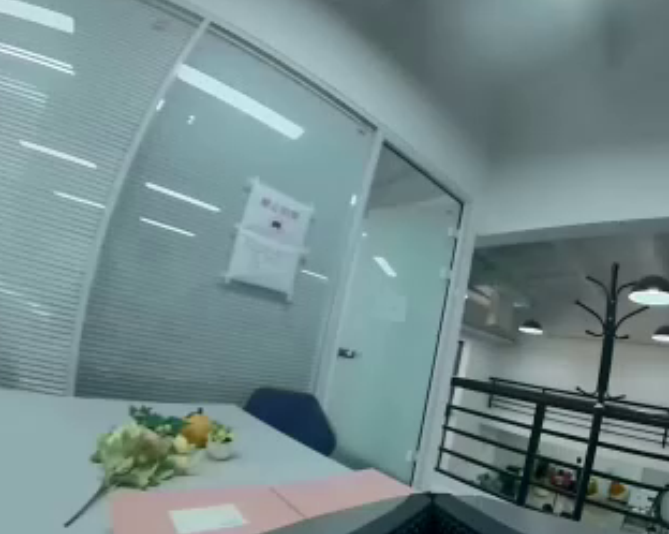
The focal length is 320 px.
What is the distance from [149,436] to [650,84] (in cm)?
324.1

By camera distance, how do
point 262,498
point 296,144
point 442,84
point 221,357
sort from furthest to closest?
1. point 442,84
2. point 296,144
3. point 221,357
4. point 262,498

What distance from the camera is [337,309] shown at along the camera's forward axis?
5.857ft

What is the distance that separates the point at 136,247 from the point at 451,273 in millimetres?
1968

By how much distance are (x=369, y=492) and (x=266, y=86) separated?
1.819 meters

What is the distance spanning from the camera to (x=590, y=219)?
1.722m

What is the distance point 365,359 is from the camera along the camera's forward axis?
2.498m

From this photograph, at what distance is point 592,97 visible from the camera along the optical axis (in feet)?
6.358

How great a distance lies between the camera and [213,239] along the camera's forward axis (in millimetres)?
1494

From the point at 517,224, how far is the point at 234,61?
6.790ft

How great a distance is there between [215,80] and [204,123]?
23.1 cm

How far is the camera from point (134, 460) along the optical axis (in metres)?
0.518

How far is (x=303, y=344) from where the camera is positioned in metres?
1.689

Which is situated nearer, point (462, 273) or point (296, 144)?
point (296, 144)

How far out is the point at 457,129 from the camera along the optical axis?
2423 mm

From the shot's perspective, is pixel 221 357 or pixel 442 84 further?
pixel 442 84

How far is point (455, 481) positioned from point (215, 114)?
2.775m

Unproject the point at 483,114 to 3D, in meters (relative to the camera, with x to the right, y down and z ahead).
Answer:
(1.220, -1.397, 2.601)

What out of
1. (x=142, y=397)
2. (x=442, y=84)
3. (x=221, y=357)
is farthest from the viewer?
(x=442, y=84)

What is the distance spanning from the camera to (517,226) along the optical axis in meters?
2.185

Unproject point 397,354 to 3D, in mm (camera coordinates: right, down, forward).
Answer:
(474, 677, 2412)

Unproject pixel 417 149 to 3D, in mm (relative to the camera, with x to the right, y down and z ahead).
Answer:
(533, -828, 2186)
